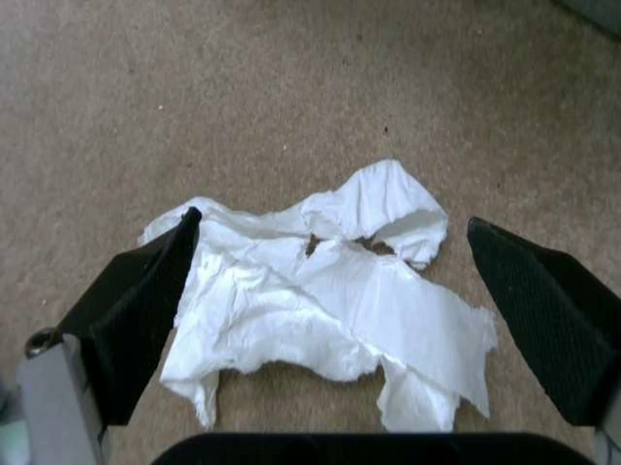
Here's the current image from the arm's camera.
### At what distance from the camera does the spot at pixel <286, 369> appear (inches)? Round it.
~8 inches.

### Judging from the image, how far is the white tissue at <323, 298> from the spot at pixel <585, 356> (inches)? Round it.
~5 inches.

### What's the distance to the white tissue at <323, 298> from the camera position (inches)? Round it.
~7 inches.

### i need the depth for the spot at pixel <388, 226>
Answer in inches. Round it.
~8 inches.

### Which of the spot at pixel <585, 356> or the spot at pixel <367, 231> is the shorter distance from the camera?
The spot at pixel <585, 356>.

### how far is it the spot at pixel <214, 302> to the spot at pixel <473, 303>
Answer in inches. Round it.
~6 inches.

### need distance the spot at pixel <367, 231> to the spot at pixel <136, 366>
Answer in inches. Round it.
~6 inches.

